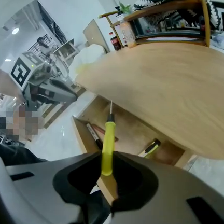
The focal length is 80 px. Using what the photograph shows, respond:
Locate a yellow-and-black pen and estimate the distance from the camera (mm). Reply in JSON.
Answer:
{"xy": [151, 148], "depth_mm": 179}

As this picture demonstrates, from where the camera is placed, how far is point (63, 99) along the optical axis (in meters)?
0.190

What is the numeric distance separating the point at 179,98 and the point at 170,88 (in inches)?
1.23

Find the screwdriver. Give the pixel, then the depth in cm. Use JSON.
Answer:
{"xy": [107, 146], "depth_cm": 11.1}

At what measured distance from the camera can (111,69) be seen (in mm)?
332

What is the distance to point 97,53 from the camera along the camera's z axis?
1.215 metres

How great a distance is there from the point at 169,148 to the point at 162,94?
137mm

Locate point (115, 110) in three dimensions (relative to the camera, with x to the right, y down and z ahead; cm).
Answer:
(1.4, -0.8, 32.4)

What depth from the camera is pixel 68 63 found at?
5.723 feet

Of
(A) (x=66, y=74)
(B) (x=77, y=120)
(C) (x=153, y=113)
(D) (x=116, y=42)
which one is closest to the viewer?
(C) (x=153, y=113)

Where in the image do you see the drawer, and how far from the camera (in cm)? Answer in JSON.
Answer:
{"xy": [79, 131], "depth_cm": 24.4}

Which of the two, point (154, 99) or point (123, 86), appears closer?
point (154, 99)

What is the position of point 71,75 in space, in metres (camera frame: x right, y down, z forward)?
(-0.833, -0.785, 1.448)

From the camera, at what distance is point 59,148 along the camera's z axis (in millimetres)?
947

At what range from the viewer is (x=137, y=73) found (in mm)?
223

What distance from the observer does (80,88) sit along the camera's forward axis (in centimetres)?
147.8

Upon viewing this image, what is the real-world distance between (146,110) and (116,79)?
0.171 metres

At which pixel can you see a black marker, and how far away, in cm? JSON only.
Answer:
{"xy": [94, 135], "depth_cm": 28.4}

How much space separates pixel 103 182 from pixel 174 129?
6.35 inches

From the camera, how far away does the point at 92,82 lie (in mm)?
336
